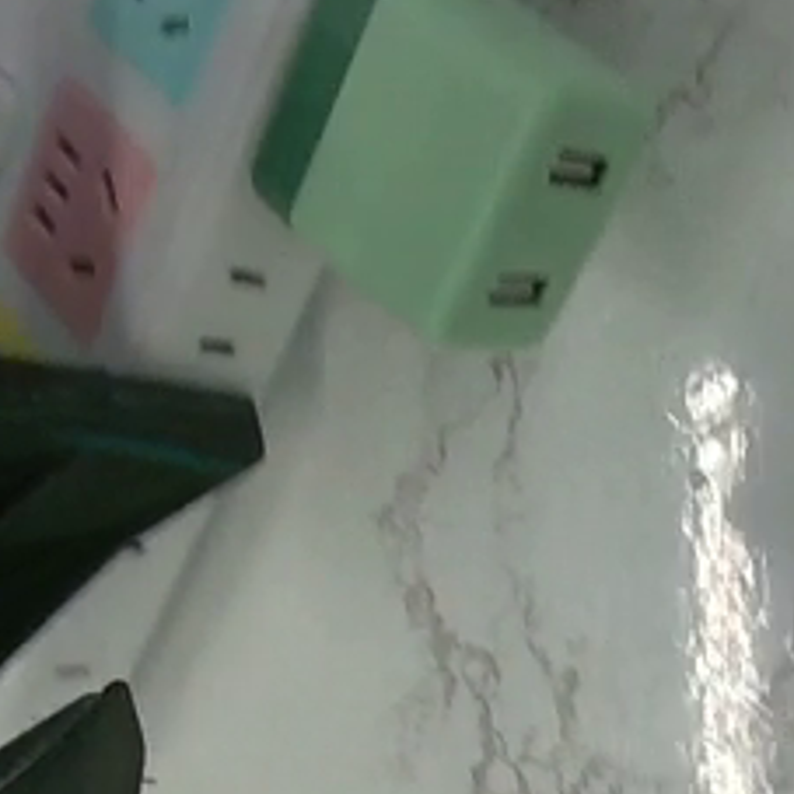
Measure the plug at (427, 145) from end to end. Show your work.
Actual size: about 5.1 cm
Edges: (287, 75), (603, 233)
Size in pixels = sqrt((603 - 287)^2 + (233 - 75)^2) = 353 px
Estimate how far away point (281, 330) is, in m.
0.226
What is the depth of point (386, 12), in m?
0.178
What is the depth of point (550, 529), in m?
0.236
